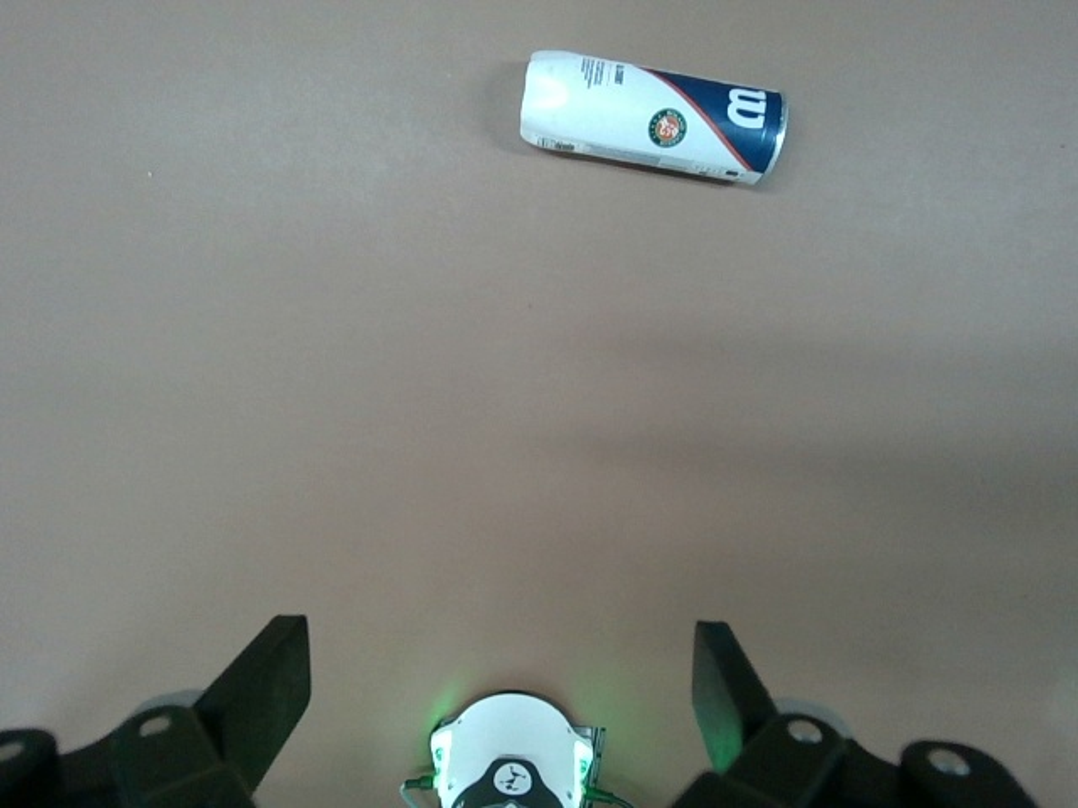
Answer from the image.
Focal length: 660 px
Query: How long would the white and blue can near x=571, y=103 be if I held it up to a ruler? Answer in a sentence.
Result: I'd guess 211 mm.
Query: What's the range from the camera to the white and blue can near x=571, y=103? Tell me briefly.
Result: 514 mm, roughly.
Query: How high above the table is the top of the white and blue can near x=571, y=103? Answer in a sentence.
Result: It reaches 71 mm.
